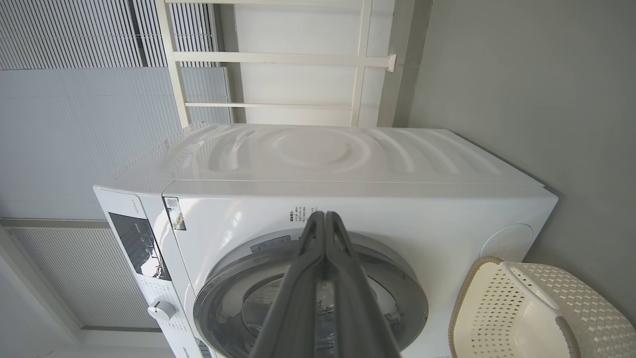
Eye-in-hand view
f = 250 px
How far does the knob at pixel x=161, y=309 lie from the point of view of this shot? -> 44.5 centimetres
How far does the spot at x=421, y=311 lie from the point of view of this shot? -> 42.8 centimetres
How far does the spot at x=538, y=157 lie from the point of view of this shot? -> 44.1 centimetres
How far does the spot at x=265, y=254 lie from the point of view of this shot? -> 37.1 centimetres
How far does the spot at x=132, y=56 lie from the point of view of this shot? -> 90.0 centimetres
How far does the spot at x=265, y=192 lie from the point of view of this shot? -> 37.8 centimetres
